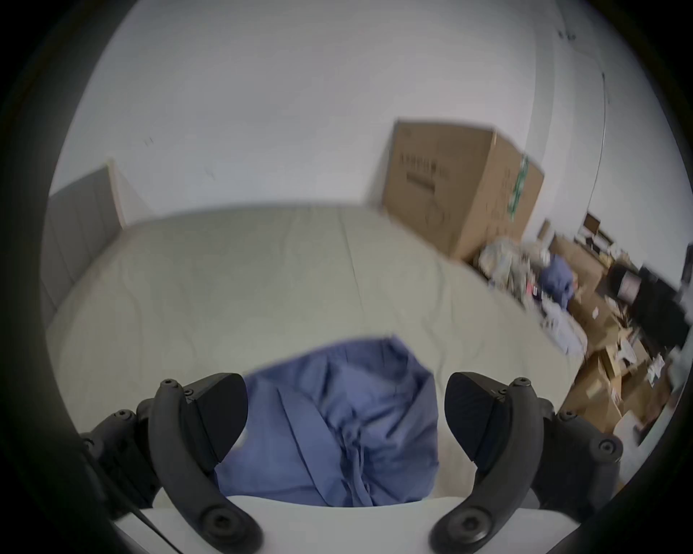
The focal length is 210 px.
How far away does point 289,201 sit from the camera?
3.205ft

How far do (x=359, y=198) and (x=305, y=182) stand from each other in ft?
1.044

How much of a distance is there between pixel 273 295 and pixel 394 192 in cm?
86.7

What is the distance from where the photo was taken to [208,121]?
1.948 feet

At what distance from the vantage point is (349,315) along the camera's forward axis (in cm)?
42.6

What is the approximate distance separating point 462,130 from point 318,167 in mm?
681

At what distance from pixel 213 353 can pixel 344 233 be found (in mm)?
586

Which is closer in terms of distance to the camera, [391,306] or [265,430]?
[265,430]

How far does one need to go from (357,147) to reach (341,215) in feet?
1.297

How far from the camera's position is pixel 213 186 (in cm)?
78.9

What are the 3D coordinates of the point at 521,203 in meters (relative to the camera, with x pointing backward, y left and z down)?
(-0.643, -0.761, -0.325)

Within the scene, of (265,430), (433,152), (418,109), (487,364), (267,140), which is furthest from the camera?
(418,109)

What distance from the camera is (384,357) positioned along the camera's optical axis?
347mm

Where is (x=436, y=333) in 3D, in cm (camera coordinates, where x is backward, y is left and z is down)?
(-41.4, -19.7, 12.3)

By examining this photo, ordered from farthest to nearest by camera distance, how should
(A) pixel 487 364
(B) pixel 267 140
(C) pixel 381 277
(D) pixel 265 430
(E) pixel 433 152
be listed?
(B) pixel 267 140 → (E) pixel 433 152 → (C) pixel 381 277 → (A) pixel 487 364 → (D) pixel 265 430

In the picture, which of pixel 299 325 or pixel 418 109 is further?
pixel 418 109

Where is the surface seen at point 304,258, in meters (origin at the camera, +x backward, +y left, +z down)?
(-0.577, 0.122, -0.057)

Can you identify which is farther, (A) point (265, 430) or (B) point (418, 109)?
(B) point (418, 109)

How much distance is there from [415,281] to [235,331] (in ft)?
1.558

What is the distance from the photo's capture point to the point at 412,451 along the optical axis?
0.206 meters

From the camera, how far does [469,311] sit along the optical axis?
1.603 feet

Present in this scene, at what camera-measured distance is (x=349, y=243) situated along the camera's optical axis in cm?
68.8

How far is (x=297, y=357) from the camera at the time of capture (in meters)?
0.327
